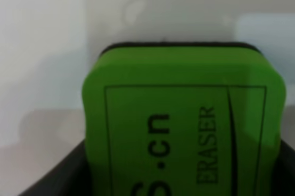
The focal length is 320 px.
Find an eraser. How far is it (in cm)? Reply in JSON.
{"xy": [184, 116], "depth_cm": 9.1}
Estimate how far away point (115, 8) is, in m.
0.099
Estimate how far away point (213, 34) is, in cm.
10.1
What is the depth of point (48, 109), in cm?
11.4
